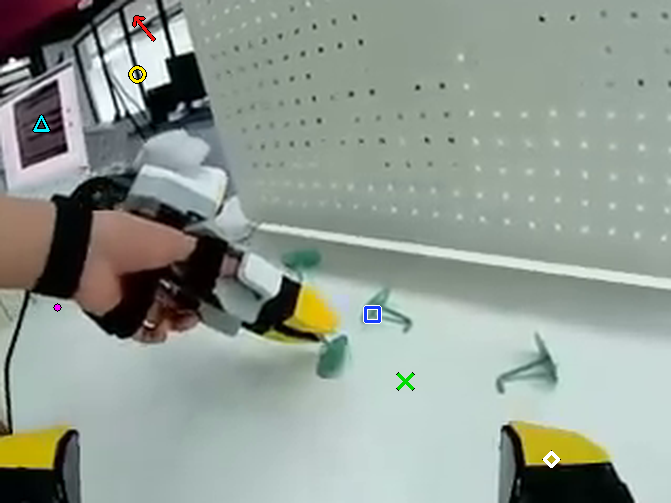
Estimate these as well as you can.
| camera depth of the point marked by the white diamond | 0.093 m |
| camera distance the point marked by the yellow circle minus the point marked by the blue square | 4.190 m |
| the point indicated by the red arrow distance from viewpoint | 4.399 m |
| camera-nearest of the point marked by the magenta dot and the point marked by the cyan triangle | the point marked by the magenta dot |
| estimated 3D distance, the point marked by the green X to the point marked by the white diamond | 0.228 m |
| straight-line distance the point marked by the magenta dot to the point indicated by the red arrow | 5.205 m |
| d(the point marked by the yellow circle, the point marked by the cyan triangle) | 4.577 m |
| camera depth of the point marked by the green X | 0.317 m |
